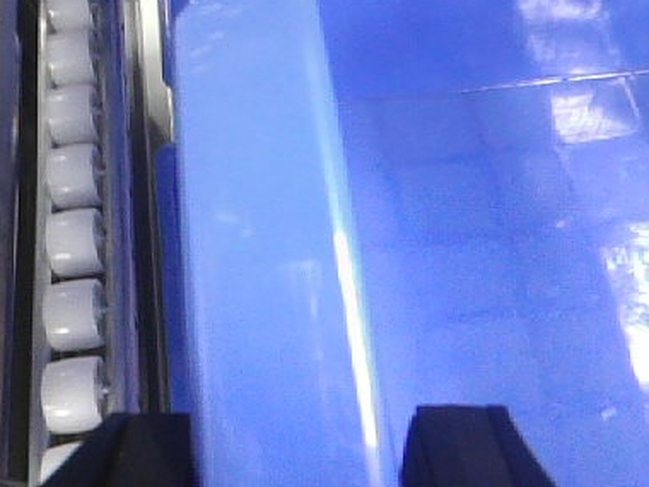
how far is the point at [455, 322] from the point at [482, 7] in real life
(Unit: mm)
105 millimeters
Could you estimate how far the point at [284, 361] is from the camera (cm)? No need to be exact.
10 centimeters
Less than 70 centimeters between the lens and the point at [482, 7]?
yes
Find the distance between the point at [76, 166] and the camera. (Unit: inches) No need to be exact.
16 inches
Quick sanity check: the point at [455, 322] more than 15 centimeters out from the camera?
yes
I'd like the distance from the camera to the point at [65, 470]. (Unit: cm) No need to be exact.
10 centimeters
